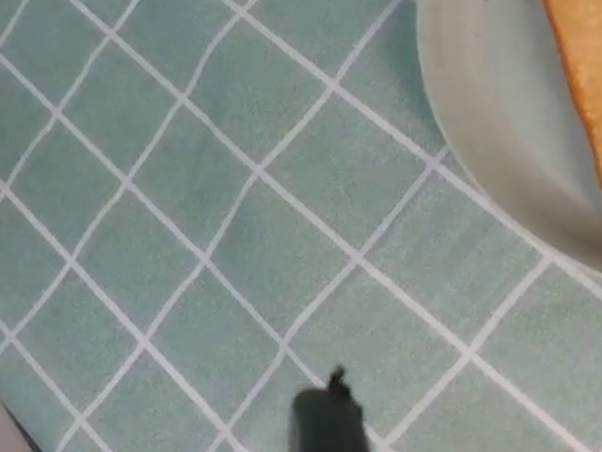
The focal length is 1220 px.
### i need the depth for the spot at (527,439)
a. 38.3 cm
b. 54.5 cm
a

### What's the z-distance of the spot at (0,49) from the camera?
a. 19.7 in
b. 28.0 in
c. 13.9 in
a

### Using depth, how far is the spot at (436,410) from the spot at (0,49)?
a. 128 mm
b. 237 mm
b

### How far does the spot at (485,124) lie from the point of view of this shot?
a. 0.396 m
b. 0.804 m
a

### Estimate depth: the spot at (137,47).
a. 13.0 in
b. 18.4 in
b

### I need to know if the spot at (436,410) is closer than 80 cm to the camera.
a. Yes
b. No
a

